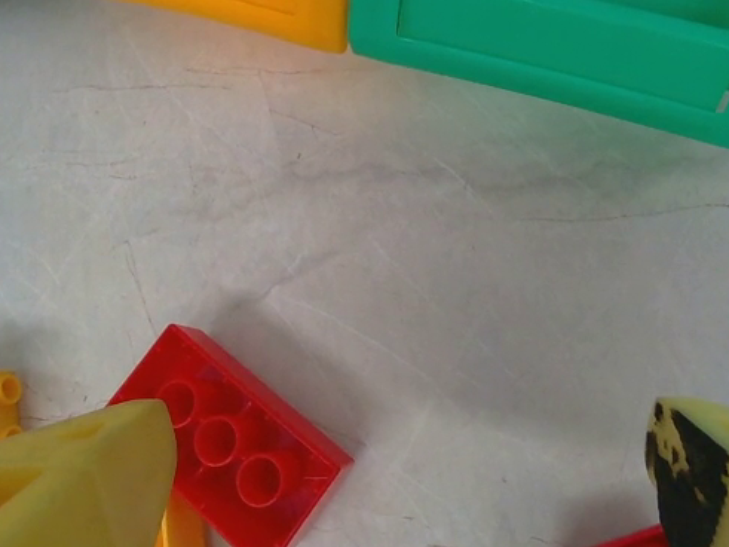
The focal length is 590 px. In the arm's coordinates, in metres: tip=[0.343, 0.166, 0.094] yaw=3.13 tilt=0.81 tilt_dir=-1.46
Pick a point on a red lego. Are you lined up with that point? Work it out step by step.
Red lego: at (256, 467)
Where the gripper would land, going straight down: (443, 424)
Offset right in the image ≈ -0.049 m
Offset up in the image ≈ -0.010 m
Image right, in the arm's axes = (cos(yaw), sin(yaw)) = (cos(3.13), sin(3.13)) = (-1.000, 0.012)
Image up, in the arm's axes = (-sin(yaw), cos(yaw)) = (-0.012, -1.000)
Move = offset right × image right + offset up × image up = -0.049 × (-1.000, 0.012) + (-0.010) × (-0.012, -1.000) = (0.049, 0.009) m
New position = tip + move = (0.343, 0.166) + (0.049, 0.009) = (0.392, 0.175) m
Distance to move = √(0.049² + 0.009²) = 0.050 m
Lined up (within 0.02 m)? 0.050 ≥ 0.02, so no
